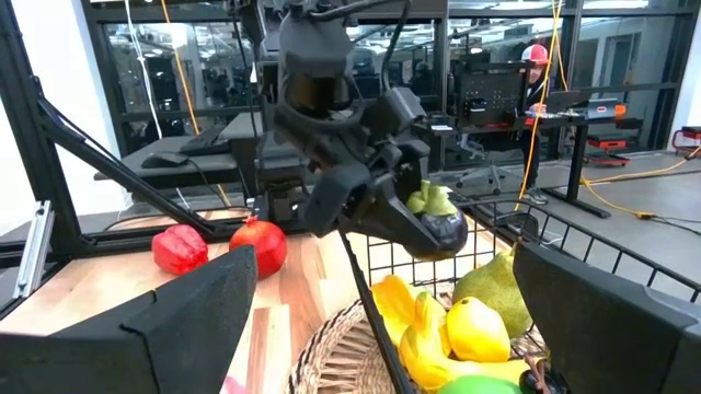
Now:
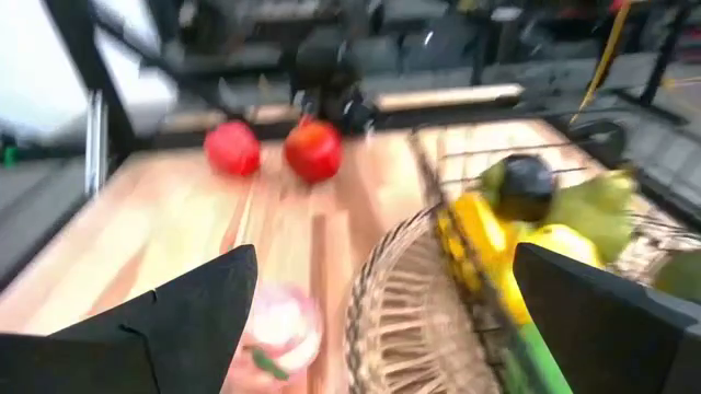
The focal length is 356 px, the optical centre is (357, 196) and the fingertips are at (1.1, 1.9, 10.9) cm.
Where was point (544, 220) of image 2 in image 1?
[462, 294]
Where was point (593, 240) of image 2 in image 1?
[500, 313]
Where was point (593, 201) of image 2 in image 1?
[497, 277]
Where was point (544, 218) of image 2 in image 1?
[461, 292]
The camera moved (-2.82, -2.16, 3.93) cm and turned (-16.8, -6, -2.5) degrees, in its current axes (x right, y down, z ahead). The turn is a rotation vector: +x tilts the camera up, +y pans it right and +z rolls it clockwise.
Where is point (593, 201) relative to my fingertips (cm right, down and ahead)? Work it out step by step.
Match in image 1: (497, 277)
Lens distortion: small
With the camera's turn undone = (497, 277) rotated by (16.8, 6, 2.5) degrees = (536, 179)
Shift in x = 536 - 593 = -57 px
Pixels from centre = 536 - 357 = 179 px
Depth = (focal length × move right - pixels from centre × move ahead) / shift = (356 × (-2.82) - 179 × 3.93) / (-57) = (-1003.92 - 703.47) / (-57) = -1707.39 / (-57) = 30.0 cm
Right of the camera ≈ 20.0 cm
Down from the camera ≈ 0.5 cm
Offset = (right, down, depth) - fingertips = (20.0, 0.5, 30.0) - (1.1, 1.9, 10.9) = (18.9, -1.4, 19.1) cm
Between the fingers? no
